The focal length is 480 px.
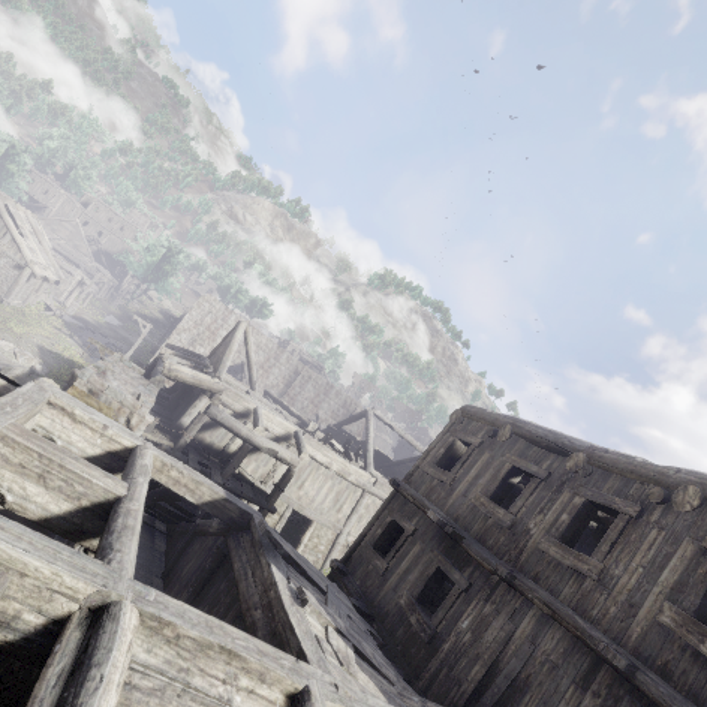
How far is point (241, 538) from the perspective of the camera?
8.75 m

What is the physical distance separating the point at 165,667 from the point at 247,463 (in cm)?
1837

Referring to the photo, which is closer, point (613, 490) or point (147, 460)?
point (147, 460)

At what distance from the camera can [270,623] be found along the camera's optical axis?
6.22 metres

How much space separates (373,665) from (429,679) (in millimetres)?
2449

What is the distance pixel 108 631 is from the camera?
3.76 metres

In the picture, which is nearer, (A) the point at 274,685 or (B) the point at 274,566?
(A) the point at 274,685

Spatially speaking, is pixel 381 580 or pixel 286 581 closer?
pixel 286 581

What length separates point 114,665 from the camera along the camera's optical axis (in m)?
3.51

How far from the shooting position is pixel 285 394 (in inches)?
1488

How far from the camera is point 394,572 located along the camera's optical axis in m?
11.3

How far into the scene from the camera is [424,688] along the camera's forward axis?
8.61 meters

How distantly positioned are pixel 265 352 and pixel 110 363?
861 inches

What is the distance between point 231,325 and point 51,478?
104 ft

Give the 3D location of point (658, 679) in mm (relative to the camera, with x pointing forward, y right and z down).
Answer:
(6245, 3910, 4225)

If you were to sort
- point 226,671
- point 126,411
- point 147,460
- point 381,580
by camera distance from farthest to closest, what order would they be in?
point 126,411 → point 381,580 → point 147,460 → point 226,671

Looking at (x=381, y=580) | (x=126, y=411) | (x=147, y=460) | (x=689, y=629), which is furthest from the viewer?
(x=126, y=411)

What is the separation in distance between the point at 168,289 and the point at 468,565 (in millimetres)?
71307

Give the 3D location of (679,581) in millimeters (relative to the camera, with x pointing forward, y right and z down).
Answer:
(6876, 4551, 3237)

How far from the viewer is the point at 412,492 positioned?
41.4ft

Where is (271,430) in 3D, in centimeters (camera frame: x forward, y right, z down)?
(2210, -386, 370)

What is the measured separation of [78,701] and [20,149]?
245 feet

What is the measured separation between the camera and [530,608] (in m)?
8.17
